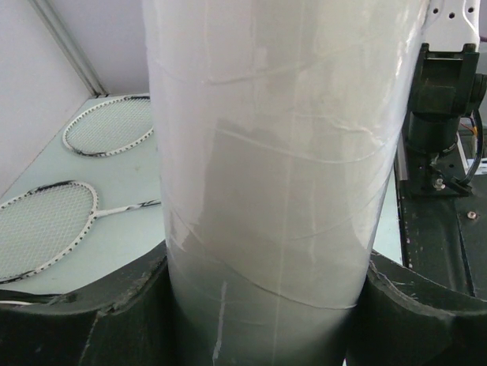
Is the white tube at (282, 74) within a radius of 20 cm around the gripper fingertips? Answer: yep
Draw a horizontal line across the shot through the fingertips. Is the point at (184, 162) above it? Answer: yep
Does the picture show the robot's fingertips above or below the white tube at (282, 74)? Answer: below
